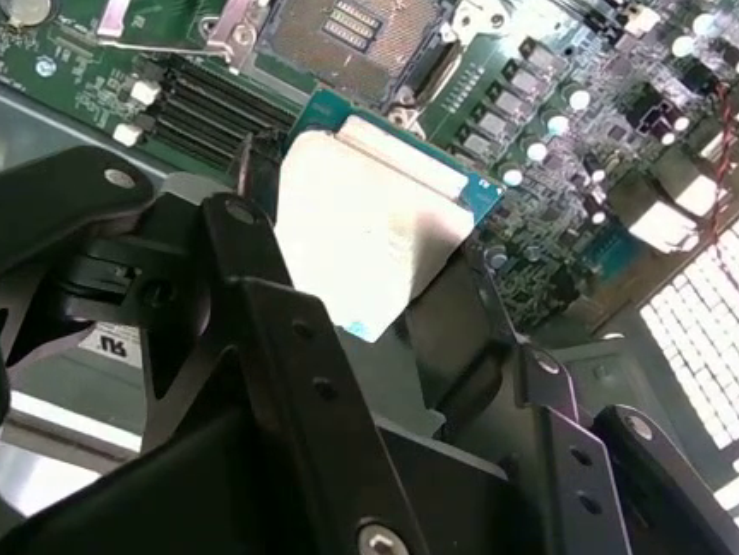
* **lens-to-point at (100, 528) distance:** 6 cm
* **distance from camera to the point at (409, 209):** 15 cm
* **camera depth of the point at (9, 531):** 6 cm
